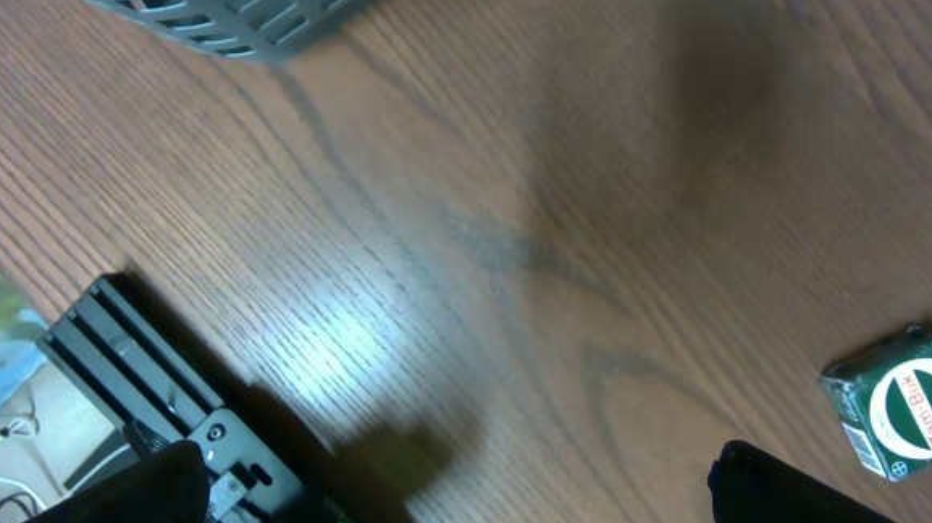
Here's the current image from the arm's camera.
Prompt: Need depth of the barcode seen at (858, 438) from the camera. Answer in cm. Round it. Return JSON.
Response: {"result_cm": 30}

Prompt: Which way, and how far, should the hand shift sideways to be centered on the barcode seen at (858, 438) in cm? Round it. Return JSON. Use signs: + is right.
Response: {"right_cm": 23}

